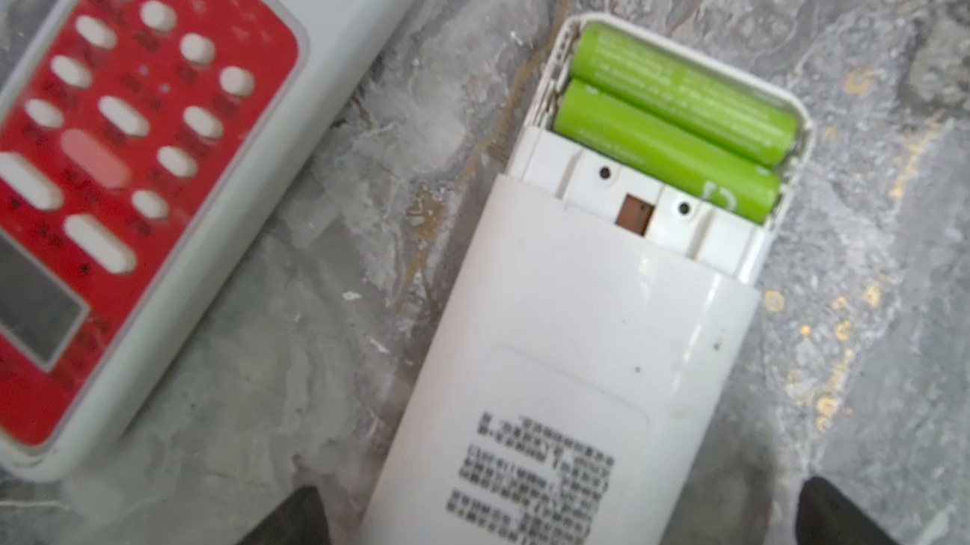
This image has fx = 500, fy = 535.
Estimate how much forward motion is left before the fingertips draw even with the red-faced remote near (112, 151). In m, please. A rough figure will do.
0.03 metres
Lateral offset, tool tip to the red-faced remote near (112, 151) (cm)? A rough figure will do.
8 centimetres left
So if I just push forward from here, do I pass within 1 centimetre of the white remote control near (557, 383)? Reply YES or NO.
NO
